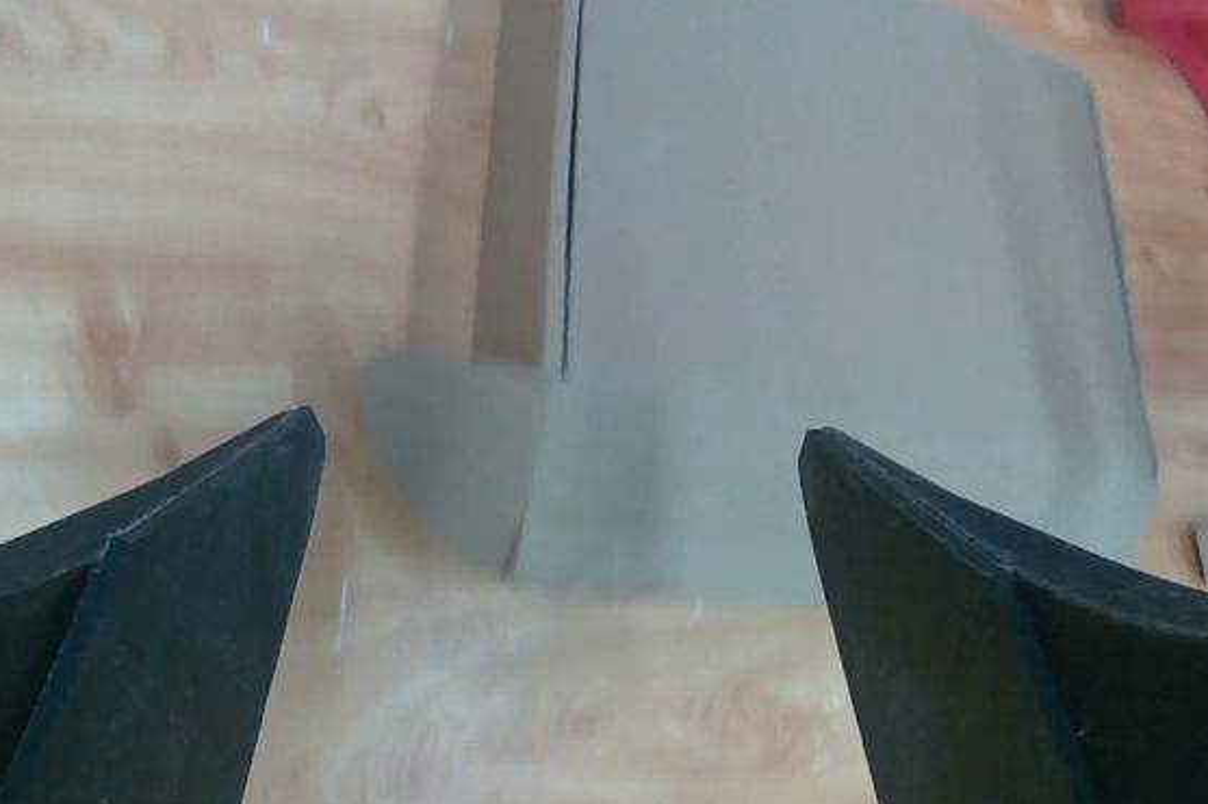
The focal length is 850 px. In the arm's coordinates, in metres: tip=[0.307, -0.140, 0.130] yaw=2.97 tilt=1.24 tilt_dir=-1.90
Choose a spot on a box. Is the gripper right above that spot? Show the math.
Box: at (797, 198)
Going straight down, the gripper lands at: (381, 512)
Gap right in the image ≈ 0.109 m
Gap up in the image ≈ 0.103 m
Image right, in the arm's axes = (cos(yaw), sin(yaw)) = (cos(2.97), sin(2.97)) = (-0.985, 0.171)
Image up, in the arm's axes = (-sin(yaw), cos(yaw)) = (-0.171, -0.985)
Move = gap right × image right + gap up × image up = 0.109 × (-0.985, 0.171) + 0.103 × (-0.171, -0.985) = (-0.125, -0.083) m
Goal = tip + move = (0.307, -0.140) + (-0.125, -0.083) = (0.182, -0.223) m
Distance to move = √((-0.125)² + (-0.083)²) = 0.150 m
Lined up (within 0.02 m)? 0.150 ≥ 0.02, so no
